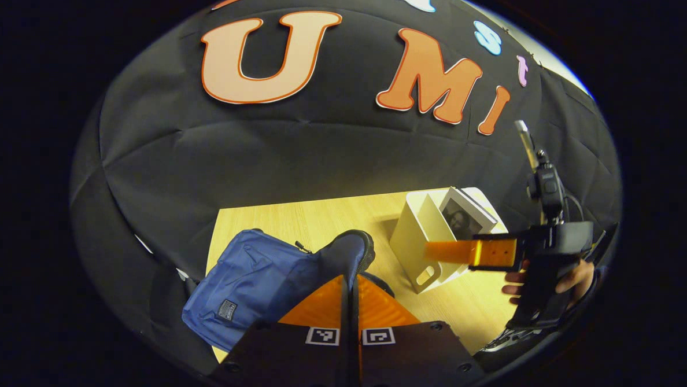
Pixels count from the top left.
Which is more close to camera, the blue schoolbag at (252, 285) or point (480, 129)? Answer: The blue schoolbag at (252, 285)
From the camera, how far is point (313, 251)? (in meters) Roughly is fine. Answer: About 0.50 m
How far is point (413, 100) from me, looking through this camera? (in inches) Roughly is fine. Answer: About 18 in
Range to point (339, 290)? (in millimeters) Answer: About 109 mm
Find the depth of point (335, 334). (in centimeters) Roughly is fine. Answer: About 6 cm
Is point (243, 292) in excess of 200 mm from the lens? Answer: Yes
